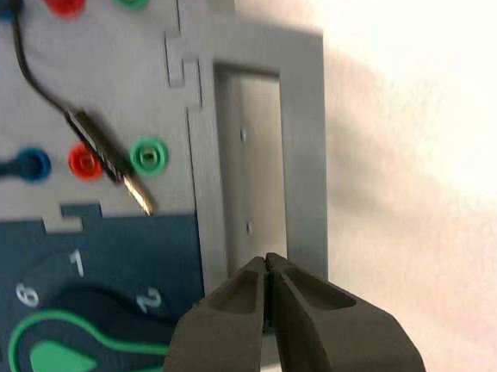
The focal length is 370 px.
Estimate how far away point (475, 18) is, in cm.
18.9
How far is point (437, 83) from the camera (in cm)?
19.7
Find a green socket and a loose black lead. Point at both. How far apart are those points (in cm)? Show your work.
Green socket: at (150, 155), depth ≈ 13.6 cm
Loose black lead: at (102, 155), depth ≈ 13.0 cm
Difference across the image ≈ 1.6 cm
Depth difference = 13.6 − 13.0 = 0.6 cm
Total distance = √(difference across the image² + depth difference²) = √(1.6² + 0.6²) = 1.7 cm
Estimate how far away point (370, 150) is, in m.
0.208
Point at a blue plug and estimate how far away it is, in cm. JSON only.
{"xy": [27, 164], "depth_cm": 13.7}
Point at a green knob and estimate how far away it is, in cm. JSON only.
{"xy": [58, 362], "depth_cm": 13.3}
